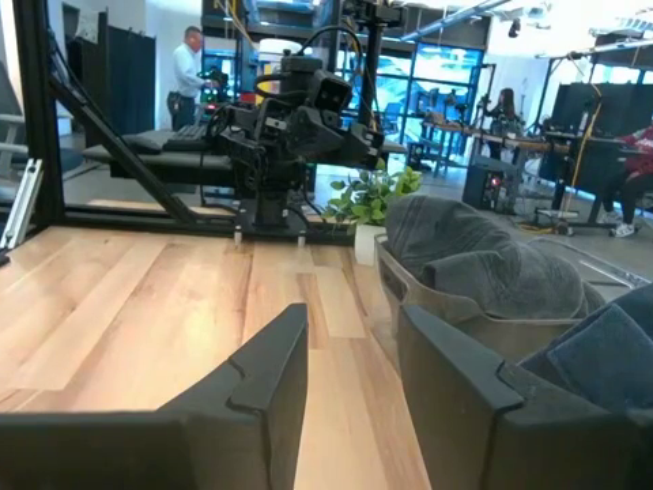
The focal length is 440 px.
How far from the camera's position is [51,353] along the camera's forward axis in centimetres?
39.7

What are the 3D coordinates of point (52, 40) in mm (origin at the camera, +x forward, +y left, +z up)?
(618, 392, 292)

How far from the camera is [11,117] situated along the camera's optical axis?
2.218 m

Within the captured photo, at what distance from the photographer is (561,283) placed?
16.94 inches

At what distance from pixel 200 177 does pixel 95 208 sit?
0.300 meters

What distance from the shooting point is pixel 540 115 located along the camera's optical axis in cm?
484.4

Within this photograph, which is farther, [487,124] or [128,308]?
[487,124]

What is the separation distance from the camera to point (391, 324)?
1.705 feet

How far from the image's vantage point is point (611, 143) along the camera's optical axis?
168.02 inches

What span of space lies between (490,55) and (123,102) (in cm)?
411.5

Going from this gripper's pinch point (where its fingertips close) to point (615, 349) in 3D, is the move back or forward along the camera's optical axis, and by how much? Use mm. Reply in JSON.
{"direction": "forward", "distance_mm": 98}

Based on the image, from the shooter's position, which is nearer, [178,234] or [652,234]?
[178,234]

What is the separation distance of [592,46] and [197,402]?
5938mm

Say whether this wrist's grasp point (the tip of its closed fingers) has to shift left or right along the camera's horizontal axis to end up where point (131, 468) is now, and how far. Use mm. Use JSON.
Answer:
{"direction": "left", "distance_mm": 24}

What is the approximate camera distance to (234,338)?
1.502 feet

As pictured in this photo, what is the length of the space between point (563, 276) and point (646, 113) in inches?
195.38

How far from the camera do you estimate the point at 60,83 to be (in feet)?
2.098

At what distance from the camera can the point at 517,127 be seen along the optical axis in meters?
4.483

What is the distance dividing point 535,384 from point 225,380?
0.048 meters

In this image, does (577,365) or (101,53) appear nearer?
(577,365)

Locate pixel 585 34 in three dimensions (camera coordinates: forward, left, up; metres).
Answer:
(4.832, -2.814, 2.283)

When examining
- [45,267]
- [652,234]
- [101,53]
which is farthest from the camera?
[652,234]

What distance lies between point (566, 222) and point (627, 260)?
0.743 metres

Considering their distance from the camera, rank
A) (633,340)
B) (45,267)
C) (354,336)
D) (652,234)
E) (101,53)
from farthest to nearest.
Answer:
(652,234) → (101,53) → (45,267) → (354,336) → (633,340)

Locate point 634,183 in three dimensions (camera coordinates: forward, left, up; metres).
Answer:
(4.202, -2.906, 0.584)

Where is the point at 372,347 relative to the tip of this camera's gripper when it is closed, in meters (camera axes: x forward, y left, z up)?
(0.363, -0.040, -0.090)

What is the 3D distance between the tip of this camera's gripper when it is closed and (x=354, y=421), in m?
0.284
